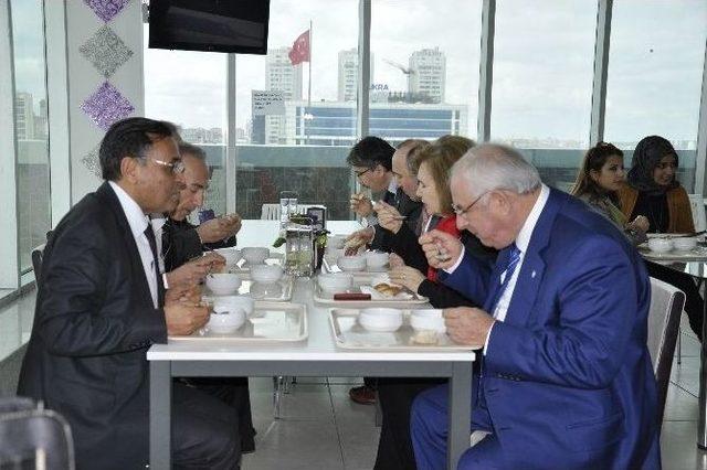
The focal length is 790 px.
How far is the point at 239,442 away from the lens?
2322 mm

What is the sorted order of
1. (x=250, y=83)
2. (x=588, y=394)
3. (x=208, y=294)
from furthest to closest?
(x=250, y=83) > (x=208, y=294) > (x=588, y=394)

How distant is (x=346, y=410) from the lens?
3.71 m

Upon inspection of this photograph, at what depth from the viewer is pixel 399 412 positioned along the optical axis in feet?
8.74

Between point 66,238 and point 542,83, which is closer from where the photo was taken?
point 66,238

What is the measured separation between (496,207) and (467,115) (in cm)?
510

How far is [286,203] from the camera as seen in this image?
522cm

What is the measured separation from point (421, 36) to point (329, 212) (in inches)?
66.3

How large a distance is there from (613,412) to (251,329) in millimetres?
921

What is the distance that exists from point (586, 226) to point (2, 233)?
402cm

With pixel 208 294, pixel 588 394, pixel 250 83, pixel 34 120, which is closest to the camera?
pixel 588 394

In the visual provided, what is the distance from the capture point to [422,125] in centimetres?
690

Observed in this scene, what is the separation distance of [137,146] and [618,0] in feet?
19.2

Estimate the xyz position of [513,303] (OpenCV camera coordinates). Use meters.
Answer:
(0.40, 0.17, 1.97)

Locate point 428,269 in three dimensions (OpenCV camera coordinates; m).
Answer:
(0.31, 0.14, 3.27)

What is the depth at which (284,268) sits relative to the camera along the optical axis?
10.4 ft

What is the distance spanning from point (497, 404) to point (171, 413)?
828 millimetres

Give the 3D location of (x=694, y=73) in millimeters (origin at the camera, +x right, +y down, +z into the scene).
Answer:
(3133, -1488, 7297)

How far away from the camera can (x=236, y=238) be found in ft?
14.1

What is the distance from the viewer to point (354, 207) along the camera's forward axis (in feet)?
14.4

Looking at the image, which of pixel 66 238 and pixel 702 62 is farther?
pixel 702 62

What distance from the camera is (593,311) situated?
5.85 feet

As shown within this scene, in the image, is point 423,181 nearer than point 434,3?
Yes
